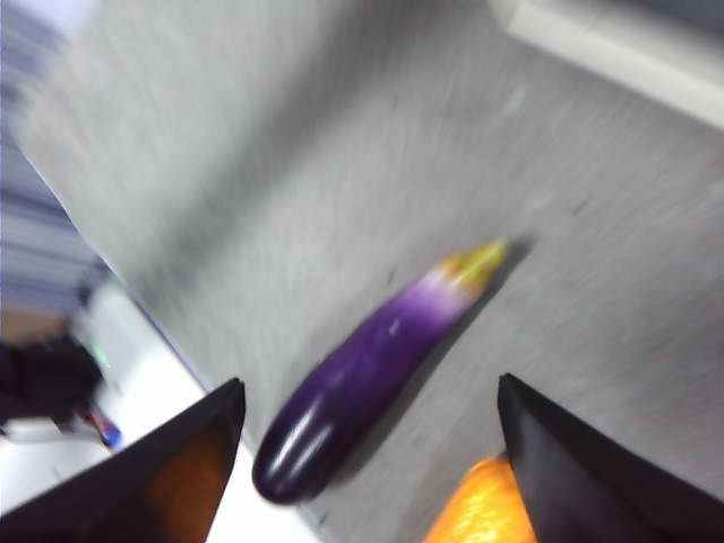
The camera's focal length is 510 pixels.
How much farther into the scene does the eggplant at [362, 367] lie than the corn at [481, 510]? about 58 mm
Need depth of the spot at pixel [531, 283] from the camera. about 286 mm
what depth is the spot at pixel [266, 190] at about 385 mm
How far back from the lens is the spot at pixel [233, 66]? about 427 mm
